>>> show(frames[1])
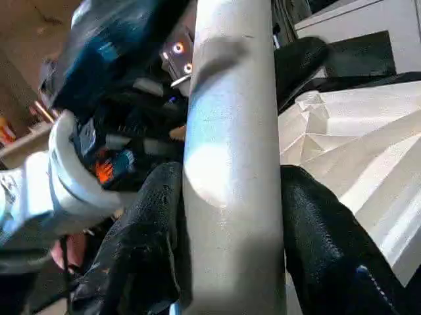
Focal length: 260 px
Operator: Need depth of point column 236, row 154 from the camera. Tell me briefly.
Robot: I'd say 91 millimeters.
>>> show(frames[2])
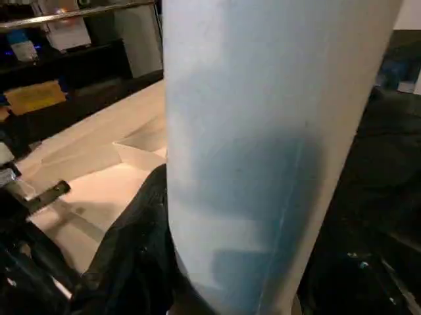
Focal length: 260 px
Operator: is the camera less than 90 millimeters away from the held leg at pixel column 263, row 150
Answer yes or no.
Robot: yes
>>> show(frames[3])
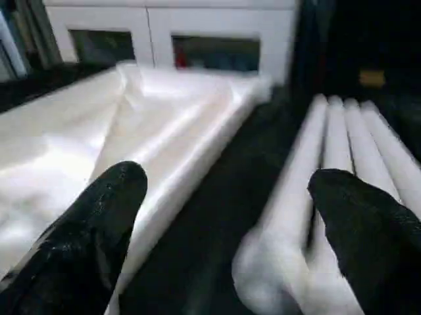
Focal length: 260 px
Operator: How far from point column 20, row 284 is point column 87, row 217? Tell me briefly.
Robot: My estimate is 20 millimeters.
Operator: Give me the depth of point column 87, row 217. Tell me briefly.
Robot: The depth is 67 millimeters.
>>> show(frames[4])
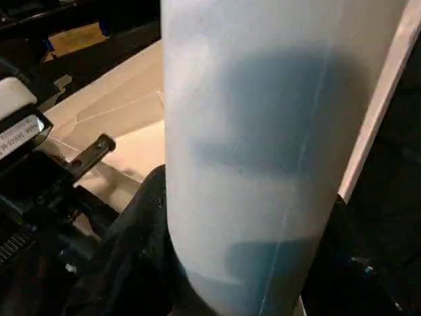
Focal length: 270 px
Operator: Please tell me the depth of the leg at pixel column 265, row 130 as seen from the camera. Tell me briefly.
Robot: About 49 millimeters from the camera.
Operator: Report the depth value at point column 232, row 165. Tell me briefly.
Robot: Looks like 53 millimeters.
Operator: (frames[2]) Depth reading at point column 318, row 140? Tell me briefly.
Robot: I'd say 50 millimeters.
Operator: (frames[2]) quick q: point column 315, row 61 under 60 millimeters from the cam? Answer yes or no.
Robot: yes
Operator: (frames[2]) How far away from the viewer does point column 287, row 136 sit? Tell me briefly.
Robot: 49 millimeters or so.
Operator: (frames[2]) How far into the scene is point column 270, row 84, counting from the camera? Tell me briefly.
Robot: Close to 44 millimeters.
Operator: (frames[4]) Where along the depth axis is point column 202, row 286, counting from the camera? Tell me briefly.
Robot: I'd estimate 68 millimeters.
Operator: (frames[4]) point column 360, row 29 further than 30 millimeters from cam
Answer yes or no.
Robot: yes
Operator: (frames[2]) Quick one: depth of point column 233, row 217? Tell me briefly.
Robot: Around 58 millimeters.
